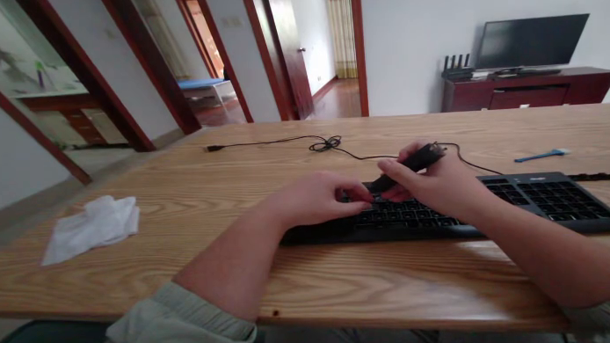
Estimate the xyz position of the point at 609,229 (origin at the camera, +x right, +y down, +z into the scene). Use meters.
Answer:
(0.357, 0.089, 0.260)

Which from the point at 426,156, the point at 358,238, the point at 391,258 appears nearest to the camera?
the point at 426,156

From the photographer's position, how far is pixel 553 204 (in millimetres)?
303

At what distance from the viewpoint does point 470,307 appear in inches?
8.66

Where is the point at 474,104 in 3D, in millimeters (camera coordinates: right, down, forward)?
(1389, -726, 2073)

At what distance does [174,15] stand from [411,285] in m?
7.042

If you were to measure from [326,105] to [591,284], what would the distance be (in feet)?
15.841

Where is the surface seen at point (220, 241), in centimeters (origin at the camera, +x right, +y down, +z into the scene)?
(-8.0, 9.1, 27.6)

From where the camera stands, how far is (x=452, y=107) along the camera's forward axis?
2.124 metres

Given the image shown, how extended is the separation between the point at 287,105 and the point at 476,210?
113.11 inches

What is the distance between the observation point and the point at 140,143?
2878 mm

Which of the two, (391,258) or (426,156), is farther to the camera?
(391,258)

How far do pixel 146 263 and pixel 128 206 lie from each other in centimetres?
17.8

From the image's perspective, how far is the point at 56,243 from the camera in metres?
0.441

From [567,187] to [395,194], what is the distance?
260 mm

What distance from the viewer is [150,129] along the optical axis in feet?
9.727

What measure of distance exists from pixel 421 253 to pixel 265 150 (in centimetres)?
48.6

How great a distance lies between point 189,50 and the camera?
5.869 m

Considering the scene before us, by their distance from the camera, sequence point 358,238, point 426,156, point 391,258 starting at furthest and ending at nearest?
point 358,238 > point 391,258 > point 426,156

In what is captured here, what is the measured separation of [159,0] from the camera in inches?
211.89

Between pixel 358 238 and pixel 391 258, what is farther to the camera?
pixel 358 238

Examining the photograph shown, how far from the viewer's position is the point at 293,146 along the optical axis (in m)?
0.666
